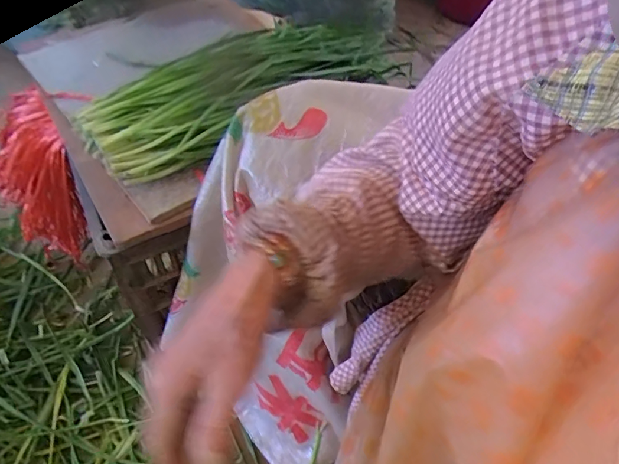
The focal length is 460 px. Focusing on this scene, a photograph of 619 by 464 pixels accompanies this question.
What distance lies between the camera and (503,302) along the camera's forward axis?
0.640 ft

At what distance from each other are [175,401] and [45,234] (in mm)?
694

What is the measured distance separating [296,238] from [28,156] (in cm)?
69.7

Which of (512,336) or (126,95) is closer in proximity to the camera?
(512,336)

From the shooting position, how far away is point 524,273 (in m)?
0.19

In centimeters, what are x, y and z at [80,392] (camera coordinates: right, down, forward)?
(-35.2, 24.7, 70.6)

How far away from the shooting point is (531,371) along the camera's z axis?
7.24 inches

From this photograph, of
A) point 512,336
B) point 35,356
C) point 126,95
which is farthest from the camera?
point 35,356

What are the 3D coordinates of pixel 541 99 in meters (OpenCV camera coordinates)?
(0.097, -0.056, 0.193)

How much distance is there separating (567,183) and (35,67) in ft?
4.05

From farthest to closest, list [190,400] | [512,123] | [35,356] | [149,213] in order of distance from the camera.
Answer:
[35,356], [149,213], [190,400], [512,123]

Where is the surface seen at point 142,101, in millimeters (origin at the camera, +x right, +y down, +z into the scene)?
(-215, -168, 588)

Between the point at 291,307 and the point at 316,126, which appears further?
the point at 316,126

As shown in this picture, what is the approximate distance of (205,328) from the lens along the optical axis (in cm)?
28.5

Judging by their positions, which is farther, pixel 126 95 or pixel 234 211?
pixel 126 95

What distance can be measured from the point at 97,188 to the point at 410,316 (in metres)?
0.43

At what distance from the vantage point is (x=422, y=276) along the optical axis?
42.4 cm

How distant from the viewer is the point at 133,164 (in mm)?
538

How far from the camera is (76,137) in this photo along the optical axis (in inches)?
25.05

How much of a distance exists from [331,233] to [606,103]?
173 millimetres

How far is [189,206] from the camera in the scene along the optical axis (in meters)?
0.55

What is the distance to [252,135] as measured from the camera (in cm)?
45.0

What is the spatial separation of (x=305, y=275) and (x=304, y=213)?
0.04 m
